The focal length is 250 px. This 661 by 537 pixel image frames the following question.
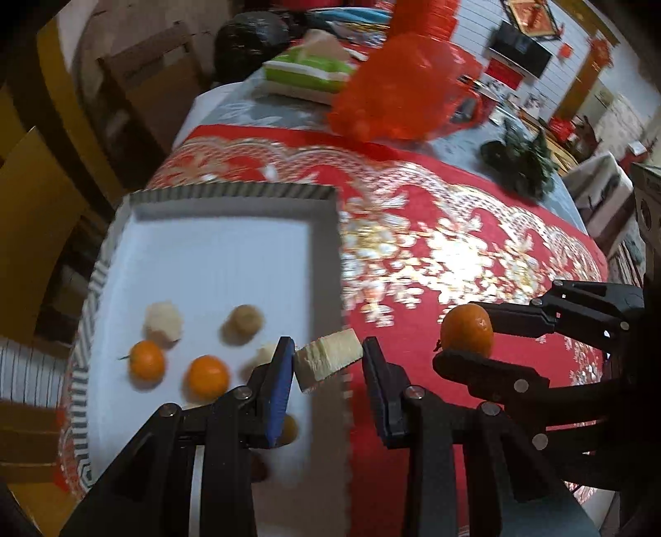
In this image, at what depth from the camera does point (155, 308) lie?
0.535 ft

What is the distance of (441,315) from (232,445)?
0.690 feet

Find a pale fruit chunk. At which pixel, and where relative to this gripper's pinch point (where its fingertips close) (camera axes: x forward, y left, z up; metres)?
(330, 358), offset (-0.029, -0.001, 0.001)

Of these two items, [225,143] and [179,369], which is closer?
[179,369]

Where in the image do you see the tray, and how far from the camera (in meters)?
(231, 198), 0.222 meters

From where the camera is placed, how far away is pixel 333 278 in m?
0.202

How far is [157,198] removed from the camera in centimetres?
20.7

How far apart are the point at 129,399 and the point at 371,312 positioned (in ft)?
0.753

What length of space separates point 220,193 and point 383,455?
270 mm

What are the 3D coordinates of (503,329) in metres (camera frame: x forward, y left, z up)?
(0.121, -0.102, -0.030)

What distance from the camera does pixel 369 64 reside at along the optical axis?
0.243m

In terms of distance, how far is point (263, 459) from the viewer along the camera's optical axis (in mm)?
148

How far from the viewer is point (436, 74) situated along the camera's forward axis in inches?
8.08

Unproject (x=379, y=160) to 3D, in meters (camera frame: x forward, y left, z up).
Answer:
(0.299, -0.066, 0.151)

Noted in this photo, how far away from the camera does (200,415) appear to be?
0.224 feet

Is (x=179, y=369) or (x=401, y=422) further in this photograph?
(x=179, y=369)

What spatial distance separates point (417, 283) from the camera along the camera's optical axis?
230mm

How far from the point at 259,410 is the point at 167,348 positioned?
15.2 centimetres

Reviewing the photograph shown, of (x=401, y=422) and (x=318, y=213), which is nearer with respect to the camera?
(x=401, y=422)
